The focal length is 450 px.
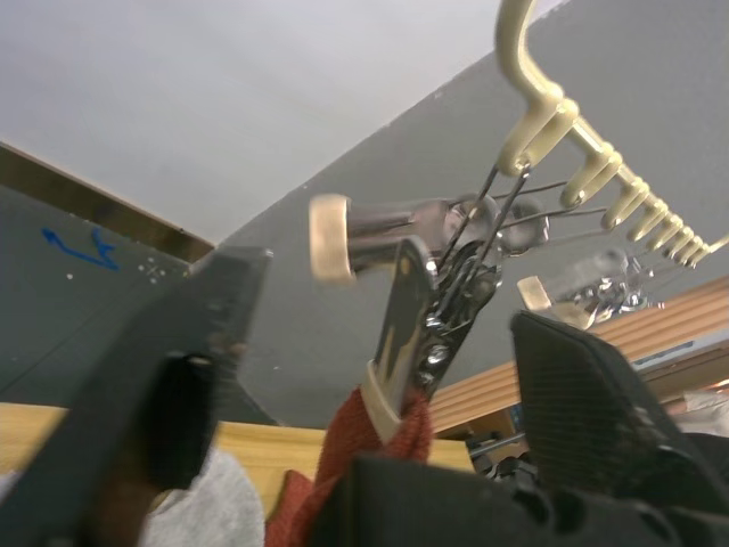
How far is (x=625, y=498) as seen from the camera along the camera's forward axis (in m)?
0.064

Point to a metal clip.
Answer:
[399, 331]

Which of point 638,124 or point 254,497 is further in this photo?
point 638,124

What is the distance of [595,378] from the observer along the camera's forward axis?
0.077 meters

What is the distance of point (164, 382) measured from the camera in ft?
0.204

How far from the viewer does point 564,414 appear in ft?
0.258

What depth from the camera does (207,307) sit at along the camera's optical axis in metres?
0.071

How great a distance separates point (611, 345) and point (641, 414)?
18 mm

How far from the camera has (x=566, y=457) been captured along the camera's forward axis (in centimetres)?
7.6

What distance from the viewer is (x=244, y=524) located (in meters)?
0.303

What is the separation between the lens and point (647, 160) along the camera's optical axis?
0.631 metres

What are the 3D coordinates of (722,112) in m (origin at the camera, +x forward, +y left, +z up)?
(0.575, -0.468, 0.213)

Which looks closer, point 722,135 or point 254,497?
point 254,497

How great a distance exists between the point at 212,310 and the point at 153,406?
0.016 m

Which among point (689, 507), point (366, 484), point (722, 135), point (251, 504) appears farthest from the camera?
point (722, 135)

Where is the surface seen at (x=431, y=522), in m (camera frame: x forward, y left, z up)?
(0.041, -0.006, -0.023)

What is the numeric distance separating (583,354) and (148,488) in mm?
75

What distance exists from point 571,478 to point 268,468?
0.322 metres
